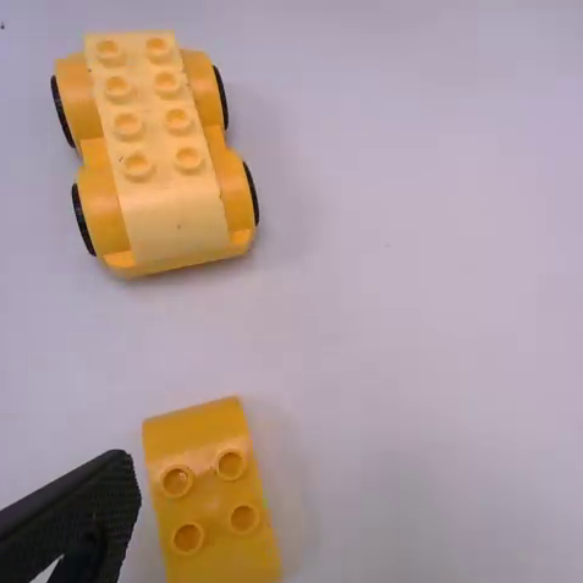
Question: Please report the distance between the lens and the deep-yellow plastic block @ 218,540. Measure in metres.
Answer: 0.138 m

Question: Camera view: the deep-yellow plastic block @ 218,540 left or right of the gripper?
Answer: left

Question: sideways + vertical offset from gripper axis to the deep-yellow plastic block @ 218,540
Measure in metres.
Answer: 0.042 m left, 0.050 m down

